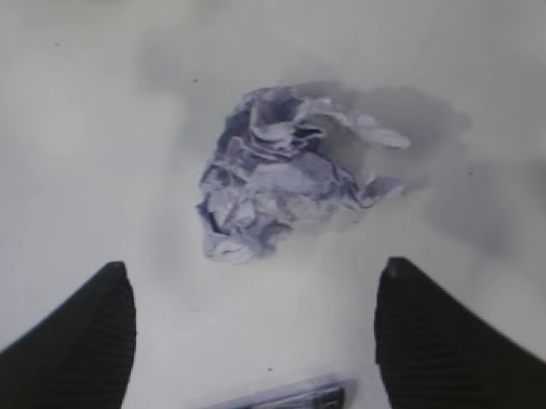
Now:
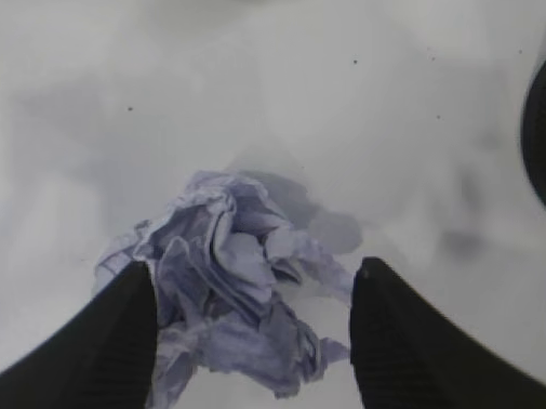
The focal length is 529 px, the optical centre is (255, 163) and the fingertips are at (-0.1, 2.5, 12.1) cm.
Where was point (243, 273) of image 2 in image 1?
[274, 136]
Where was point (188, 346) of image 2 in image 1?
[248, 194]
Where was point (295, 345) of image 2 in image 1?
[331, 173]
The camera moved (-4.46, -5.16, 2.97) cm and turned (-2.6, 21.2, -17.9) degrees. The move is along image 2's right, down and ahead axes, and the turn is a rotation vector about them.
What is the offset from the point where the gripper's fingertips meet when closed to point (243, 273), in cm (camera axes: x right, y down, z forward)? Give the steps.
Same point in image 1: (274, 136)
Lens distortion: small
Without the rotation = (274, 136) rotated by (2.6, -21.2, 17.9) degrees = (87, 86)
Parallax in y = 86 - 273 = -187 px
Pixels from centre = 86 - 163 = -77 px
Depth = (focal length * move down - pixels from centre * move ahead) / parallax = (529 * (-5.16) - (-77) * 2.97) / (-187) = (-2729.64 - (-228.69)) / (-187) = -2500.95 / (-187) = 13.4 cm
Right of the camera = (x - centre x) * depth / focal length = (243 - 255) * 13.4 / 529 = -0.3 cm
Down from the camera = (y - centre y) * depth / focal length = (273 - 163) * 13.4 / 529 = 2.8 cm
Offset = (right, down, depth) - fingertips = (-0.3, 2.8, 13.4) - (-0.1, 2.5, 12.1) = (-0.2, 0.3, 1.3) cm
Between the fingers? maybe
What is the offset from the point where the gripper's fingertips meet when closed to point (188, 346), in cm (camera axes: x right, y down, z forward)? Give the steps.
Same point in image 1: (248, 194)
Lens distortion: small
Without the rotation = (248, 194) rotated by (2.6, -21.2, 17.9) degrees = (39, 135)
Parallax in y = 135 - 346 = -211 px
Pixels from centre = 135 - 163 = -28 px
Depth = (focal length * move down - pixels from centre * move ahead) / parallax = (529 * (-5.16) - (-28) * 2.97) / (-211) = (-2729.64 - (-83.16)) / (-211) = -2646.48 / (-211) = 12.5 cm
Right of the camera = (x - centre x) * depth / focal length = (188 - 255) * 12.5 / 529 = -1.6 cm
Down from the camera = (y - centre y) * depth / focal length = (346 - 163) * 12.5 / 529 = 4.3 cm
Offset = (right, down, depth) - fingertips = (-1.6, 4.3, 12.5) - (-0.1, 2.5, 12.1) = (-1.5, 1.8, 0.4) cm
Between the fingers? no
